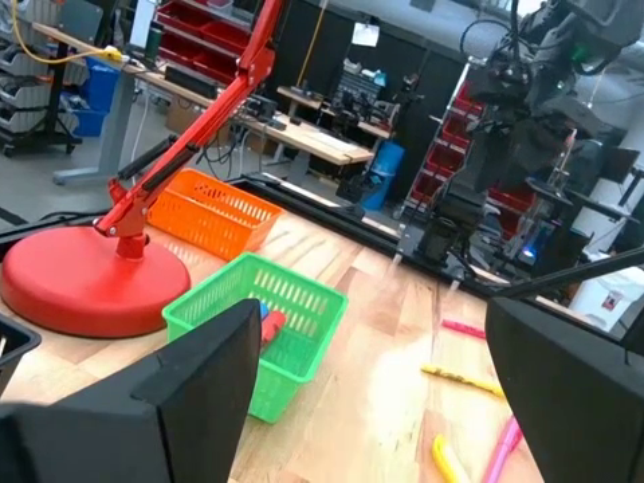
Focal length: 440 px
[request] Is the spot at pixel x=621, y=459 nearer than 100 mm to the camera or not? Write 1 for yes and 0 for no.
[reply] 1
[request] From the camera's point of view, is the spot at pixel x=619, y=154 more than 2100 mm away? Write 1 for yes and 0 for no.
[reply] 1
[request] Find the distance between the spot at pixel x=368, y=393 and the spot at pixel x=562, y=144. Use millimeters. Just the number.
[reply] 337
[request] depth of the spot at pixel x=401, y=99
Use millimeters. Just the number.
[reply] 4968
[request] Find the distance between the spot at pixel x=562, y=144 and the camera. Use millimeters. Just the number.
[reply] 462
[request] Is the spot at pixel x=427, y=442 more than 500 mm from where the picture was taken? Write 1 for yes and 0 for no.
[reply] 0
